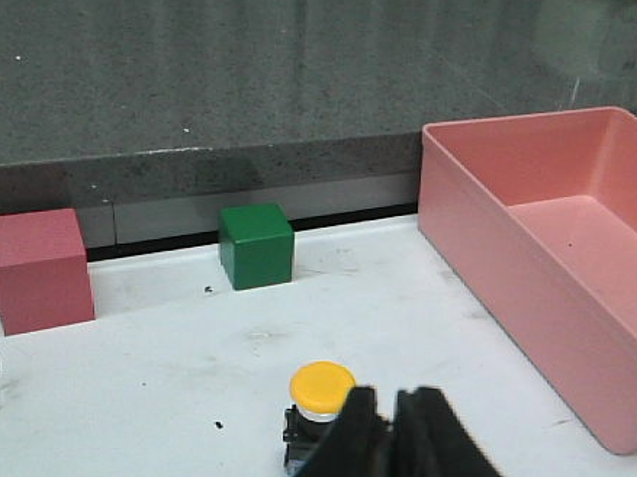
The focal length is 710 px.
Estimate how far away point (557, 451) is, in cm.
48.3
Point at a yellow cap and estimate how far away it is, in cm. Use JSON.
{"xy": [319, 387], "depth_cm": 40.1}
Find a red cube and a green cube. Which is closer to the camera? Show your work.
Red cube: pixel (35, 251), depth ≈ 48.1 cm
Green cube: pixel (254, 232), depth ≈ 55.3 cm
Compare the depths: 48.1 < 55.3
Answer: red cube
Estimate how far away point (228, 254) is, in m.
0.563
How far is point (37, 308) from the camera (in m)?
0.495
